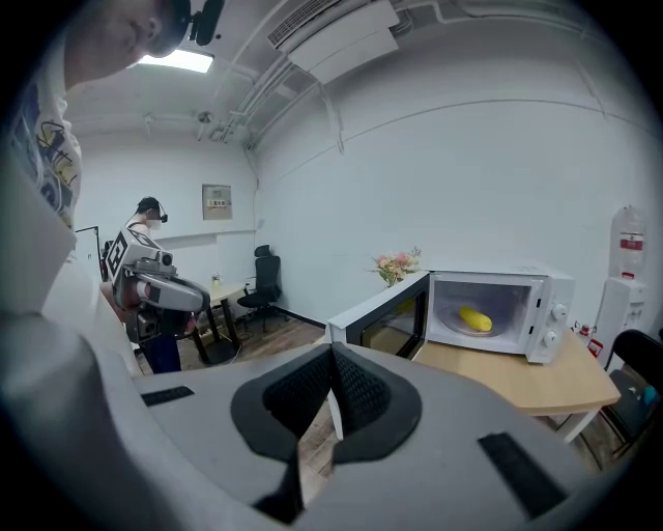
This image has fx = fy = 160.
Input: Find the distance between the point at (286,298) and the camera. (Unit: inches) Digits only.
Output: 90
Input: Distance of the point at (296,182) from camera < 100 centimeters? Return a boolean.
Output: false
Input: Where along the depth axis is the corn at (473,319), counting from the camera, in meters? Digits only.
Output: 0.38
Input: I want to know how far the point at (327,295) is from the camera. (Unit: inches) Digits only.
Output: 70
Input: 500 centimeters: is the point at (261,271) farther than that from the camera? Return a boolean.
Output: false
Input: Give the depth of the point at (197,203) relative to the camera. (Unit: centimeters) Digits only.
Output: 170
